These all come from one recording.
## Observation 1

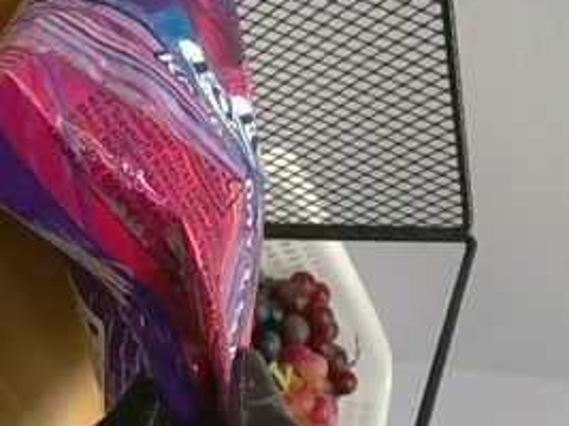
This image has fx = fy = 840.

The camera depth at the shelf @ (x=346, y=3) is 228 mm.
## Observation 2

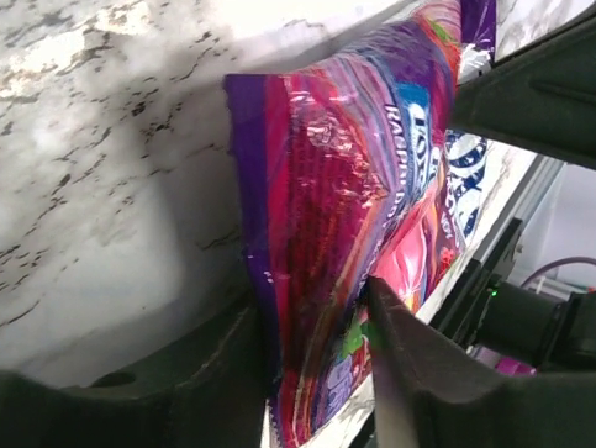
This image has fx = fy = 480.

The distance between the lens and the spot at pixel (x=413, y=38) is 145 mm.
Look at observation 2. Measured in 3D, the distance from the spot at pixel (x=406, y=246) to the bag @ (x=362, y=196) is 45 mm.
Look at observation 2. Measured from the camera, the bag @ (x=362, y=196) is 116 mm away.
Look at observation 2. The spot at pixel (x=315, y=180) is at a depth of 111 mm.
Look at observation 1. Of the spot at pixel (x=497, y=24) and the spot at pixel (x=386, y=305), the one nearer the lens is the spot at pixel (x=497, y=24).
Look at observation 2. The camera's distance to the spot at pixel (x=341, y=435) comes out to 259 mm.
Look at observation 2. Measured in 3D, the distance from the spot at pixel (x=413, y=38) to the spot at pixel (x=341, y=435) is 206 mm.
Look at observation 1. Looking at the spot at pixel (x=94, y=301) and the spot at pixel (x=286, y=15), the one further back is the spot at pixel (x=286, y=15).
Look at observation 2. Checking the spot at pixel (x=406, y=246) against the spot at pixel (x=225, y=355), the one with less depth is the spot at pixel (x=225, y=355).
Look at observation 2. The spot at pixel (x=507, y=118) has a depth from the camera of 172 mm.
